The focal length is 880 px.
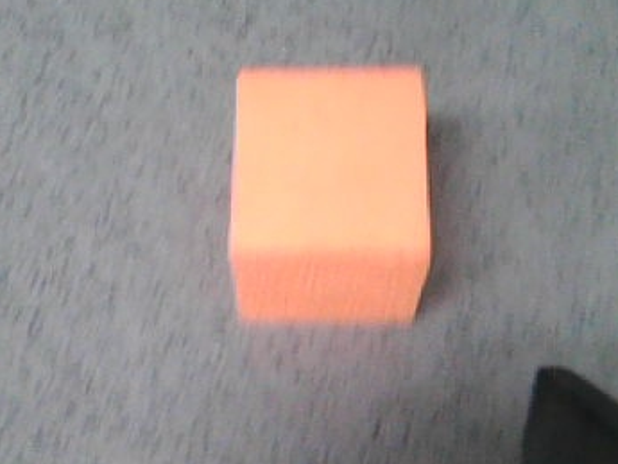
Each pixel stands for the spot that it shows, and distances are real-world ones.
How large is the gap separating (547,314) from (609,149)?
7.2 cm

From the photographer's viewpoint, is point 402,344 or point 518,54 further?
point 518,54

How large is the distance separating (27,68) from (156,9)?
60 mm

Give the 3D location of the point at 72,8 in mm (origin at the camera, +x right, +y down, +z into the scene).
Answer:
(-101, -96, 368)

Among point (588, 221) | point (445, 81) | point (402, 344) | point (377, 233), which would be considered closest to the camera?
point (377, 233)

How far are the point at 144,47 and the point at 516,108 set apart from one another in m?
0.152

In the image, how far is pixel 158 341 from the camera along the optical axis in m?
0.308

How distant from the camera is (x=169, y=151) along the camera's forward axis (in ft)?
1.115

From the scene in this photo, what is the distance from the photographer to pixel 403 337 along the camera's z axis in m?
0.310

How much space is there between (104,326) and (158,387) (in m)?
0.030

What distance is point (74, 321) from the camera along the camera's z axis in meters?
0.311

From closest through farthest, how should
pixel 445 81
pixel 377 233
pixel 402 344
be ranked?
pixel 377 233
pixel 402 344
pixel 445 81

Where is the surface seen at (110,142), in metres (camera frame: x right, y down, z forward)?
(-0.078, -0.035, 0.341)

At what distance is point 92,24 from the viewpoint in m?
0.365

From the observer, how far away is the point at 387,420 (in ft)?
0.979

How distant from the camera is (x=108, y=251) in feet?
1.056

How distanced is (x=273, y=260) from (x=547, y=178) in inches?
4.97

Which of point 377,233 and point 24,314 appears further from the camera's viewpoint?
point 24,314

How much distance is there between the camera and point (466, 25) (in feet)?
1.197

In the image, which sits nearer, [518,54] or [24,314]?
[24,314]

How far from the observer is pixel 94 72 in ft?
1.163

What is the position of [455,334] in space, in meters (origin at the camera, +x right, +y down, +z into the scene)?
(0.050, 0.035, 0.311)
